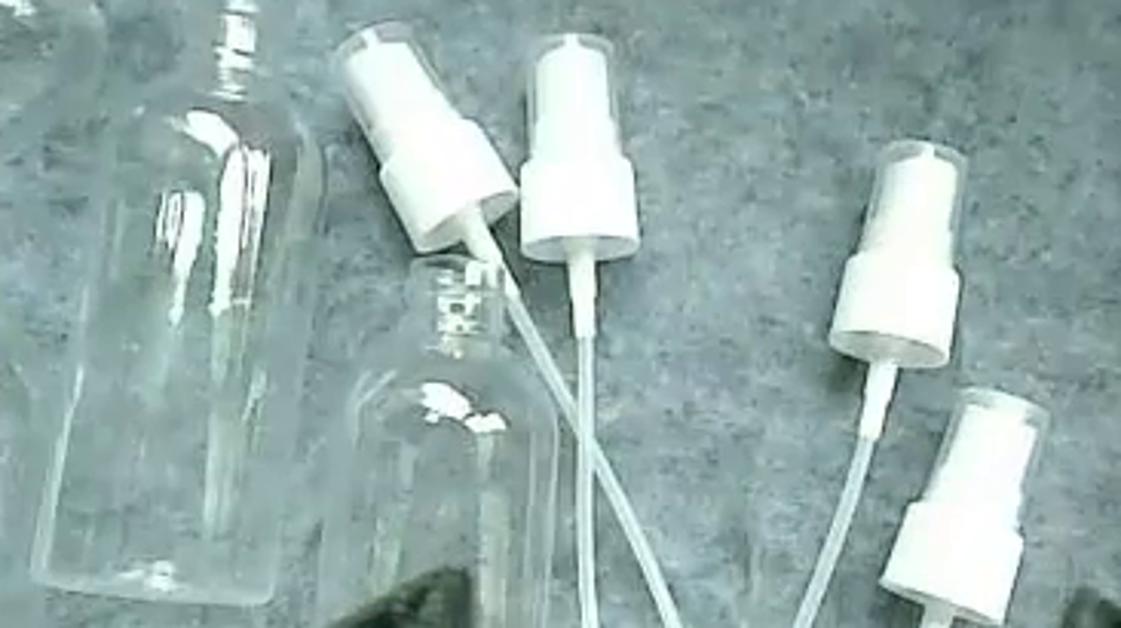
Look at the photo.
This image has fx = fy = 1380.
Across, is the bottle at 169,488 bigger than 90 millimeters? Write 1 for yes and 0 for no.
0
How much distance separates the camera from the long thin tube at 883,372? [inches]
10.3
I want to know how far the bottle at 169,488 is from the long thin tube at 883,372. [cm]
13.9
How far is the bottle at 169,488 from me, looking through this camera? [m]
0.267
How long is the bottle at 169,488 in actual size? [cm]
12.1
